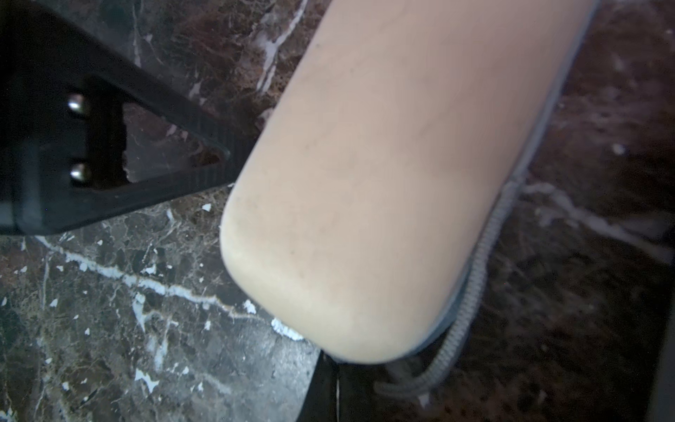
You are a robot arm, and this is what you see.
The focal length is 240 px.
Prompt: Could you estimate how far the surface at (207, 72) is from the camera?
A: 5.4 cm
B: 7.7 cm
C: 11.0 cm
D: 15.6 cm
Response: D

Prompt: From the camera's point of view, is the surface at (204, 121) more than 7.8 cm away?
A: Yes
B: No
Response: A

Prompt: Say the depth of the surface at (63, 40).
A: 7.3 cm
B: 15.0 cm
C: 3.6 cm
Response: A

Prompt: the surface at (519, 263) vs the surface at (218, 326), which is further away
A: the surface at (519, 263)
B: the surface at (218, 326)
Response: B

